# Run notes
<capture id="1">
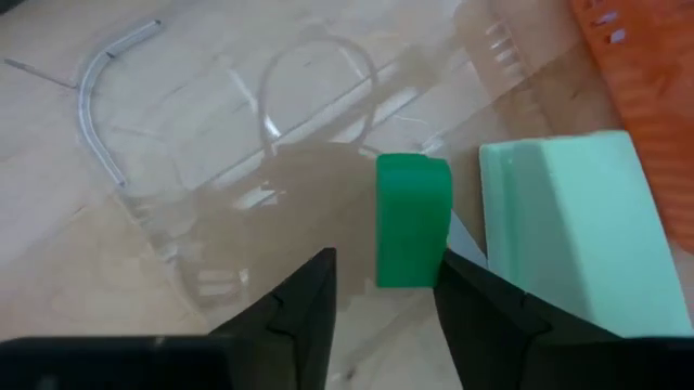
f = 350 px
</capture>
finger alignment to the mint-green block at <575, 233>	4.8 centimeters to the right / 1.6 centimeters up.
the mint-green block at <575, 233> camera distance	8.9 centimeters.
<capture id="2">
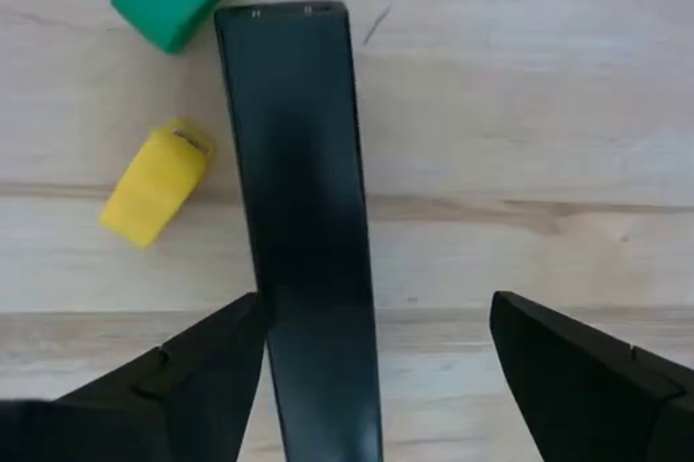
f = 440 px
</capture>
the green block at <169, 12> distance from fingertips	8.9 centimeters.
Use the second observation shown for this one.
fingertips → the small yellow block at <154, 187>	7.0 centimeters.
